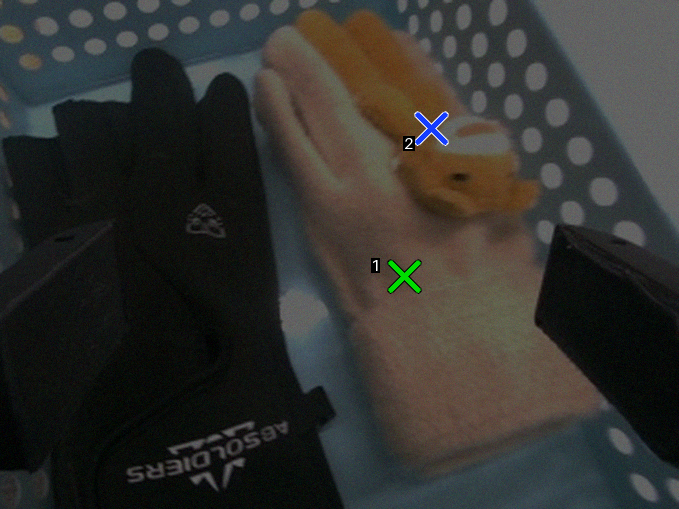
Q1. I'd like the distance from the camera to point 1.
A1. The camera is 16 centimetres from point 1.

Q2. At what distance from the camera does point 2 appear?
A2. Close to 16 centimetres.

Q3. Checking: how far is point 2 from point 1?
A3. Approximately 5 centimetres.

